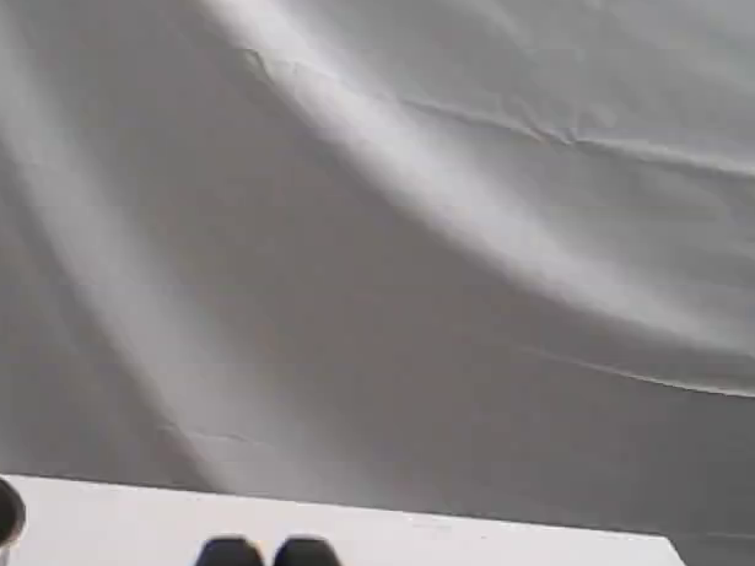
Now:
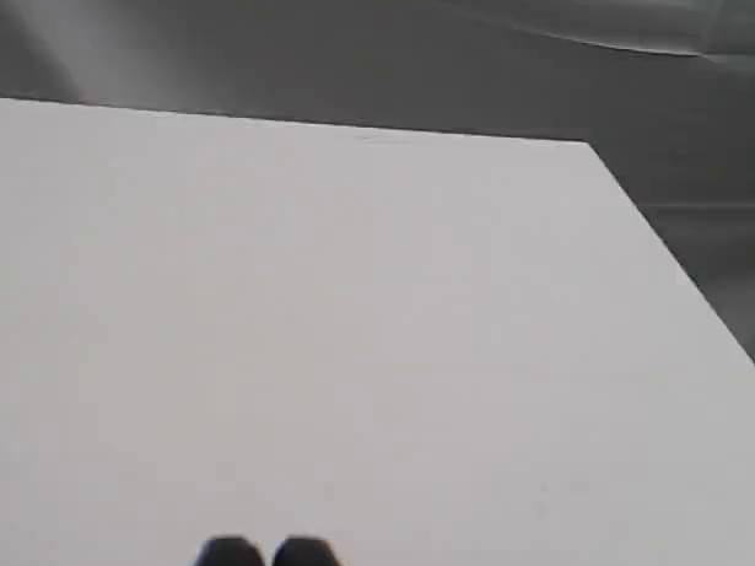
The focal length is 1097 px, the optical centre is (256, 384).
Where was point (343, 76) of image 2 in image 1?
[421, 413]
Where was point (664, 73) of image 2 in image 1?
[740, 417]
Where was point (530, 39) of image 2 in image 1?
[604, 384]
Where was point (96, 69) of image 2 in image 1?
[186, 403]
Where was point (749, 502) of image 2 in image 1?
out of view
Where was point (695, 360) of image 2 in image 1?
out of view
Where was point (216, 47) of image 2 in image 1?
[300, 385]
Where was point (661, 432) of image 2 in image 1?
out of view
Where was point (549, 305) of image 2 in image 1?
out of view
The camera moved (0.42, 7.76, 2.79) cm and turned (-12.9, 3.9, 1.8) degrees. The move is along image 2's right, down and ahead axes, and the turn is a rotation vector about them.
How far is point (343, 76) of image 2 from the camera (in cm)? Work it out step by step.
Match in image 1: (421, 413)
Lens distortion: small
Corrected for the turn = (421, 413) rotated by (12.9, -3.9, -1.8) degrees = (344, 160)
Shift in y = 160 - 76 = 84 px
Pixels from centre = 160 - 384 = -224 px
Depth = (focal length × move down - pixels from centre × move ahead) / shift = (1097 × 7.76 - (-224) × 2.79) / 84 = (8512.72 - (-624.96)) / 84 = 9137.68 / 84 = 108.8 cm
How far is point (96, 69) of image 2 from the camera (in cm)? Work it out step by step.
Match in image 1: (186, 403)
Lens distortion: small
Corrected for the turn = (186, 403) rotated by (12.9, -3.9, -1.8) degrees = (105, 155)
Shift in y = 155 - 69 = 86 px
Pixels from centre = 155 - 384 = -229 px
Depth = (focal length × move down - pixels from centre × move ahead) / shift = (1097 × 7.76 - (-229) × 2.79) / 86 = (8512.72 - (-638.91)) / 86 = 9151.63 / 86 = 106.4 cm
